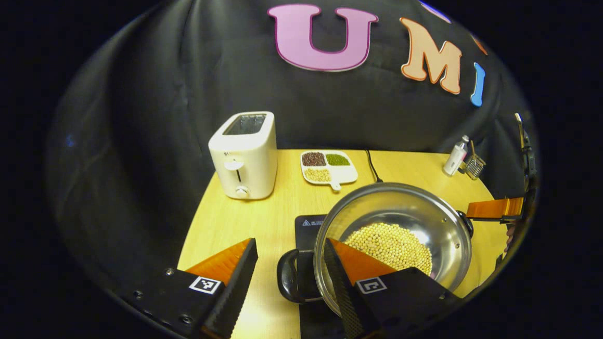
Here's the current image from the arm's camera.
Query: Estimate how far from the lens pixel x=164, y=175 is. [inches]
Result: about 17.0in
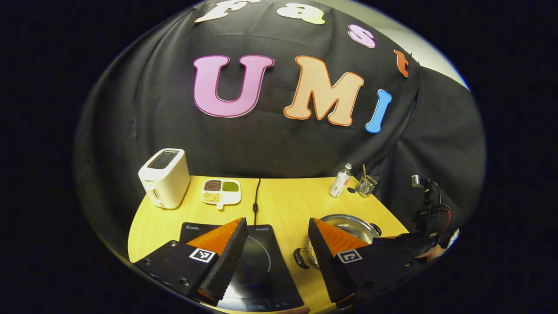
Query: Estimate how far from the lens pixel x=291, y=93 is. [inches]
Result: about 18.3in
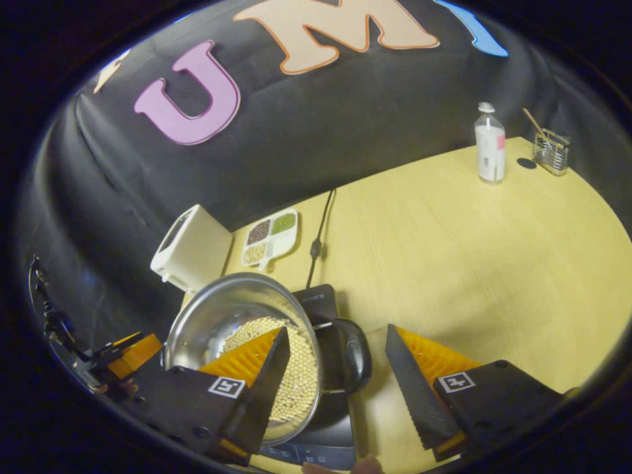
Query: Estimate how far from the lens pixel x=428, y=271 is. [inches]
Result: about 10.7in
